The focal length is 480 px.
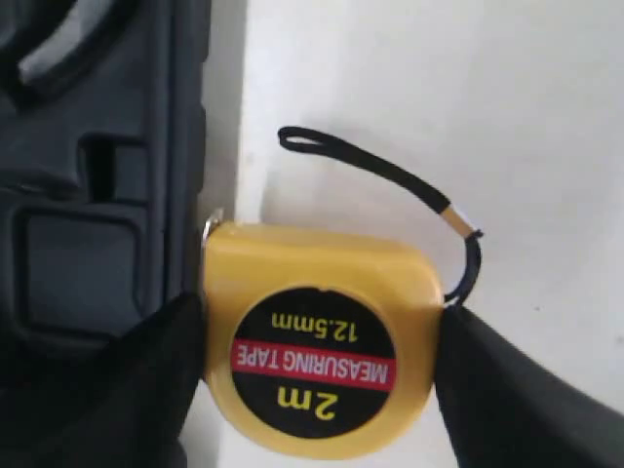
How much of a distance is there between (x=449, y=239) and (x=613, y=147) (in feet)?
0.174

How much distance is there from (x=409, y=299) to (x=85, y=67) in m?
0.098

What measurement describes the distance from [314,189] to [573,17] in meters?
0.087

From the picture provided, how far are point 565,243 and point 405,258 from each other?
0.066m

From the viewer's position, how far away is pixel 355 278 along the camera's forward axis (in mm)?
112

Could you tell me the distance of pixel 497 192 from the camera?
14.7cm

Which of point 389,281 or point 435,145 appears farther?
point 435,145

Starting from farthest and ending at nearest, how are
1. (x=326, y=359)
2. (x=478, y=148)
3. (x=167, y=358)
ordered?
(x=478, y=148), (x=326, y=359), (x=167, y=358)

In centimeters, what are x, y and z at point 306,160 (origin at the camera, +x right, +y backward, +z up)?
(-0.1, -14.9, 1.7)

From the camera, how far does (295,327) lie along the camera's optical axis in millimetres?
114

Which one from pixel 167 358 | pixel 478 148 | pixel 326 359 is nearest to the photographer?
pixel 167 358

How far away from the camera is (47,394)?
0.069 meters

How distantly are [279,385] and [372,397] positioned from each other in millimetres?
23

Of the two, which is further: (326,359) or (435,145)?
(435,145)

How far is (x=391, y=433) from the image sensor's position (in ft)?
0.387

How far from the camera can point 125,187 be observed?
0.140 metres

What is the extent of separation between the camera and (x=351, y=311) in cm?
11.2

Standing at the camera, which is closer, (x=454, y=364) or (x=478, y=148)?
(x=454, y=364)

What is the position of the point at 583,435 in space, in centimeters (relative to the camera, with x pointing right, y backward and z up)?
(3.7, -6.5, -3.0)

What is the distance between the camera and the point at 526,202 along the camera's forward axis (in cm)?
14.7

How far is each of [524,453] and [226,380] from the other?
6.9 cm

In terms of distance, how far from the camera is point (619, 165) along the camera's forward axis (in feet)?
0.466

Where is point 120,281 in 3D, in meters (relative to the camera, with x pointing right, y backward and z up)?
(-0.063, -0.159, -0.022)
